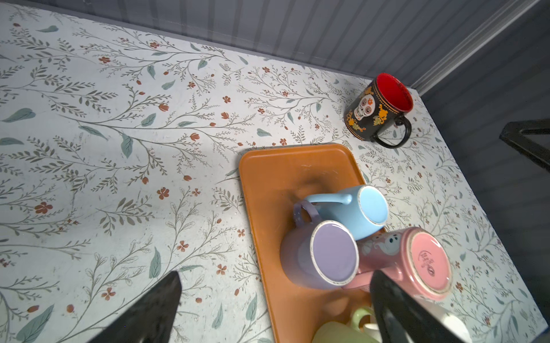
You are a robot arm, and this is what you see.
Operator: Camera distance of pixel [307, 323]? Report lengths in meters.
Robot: Approx. 0.282 meters.
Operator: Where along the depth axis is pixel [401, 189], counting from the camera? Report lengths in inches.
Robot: Approx. 18.7 inches.
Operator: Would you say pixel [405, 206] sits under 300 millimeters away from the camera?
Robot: No.
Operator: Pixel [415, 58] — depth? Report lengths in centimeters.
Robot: Approx. 64.0 centimeters.
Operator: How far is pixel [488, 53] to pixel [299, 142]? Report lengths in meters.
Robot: Approx. 0.667 meters.
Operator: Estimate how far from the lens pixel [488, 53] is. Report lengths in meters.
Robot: Approx. 0.579 meters.
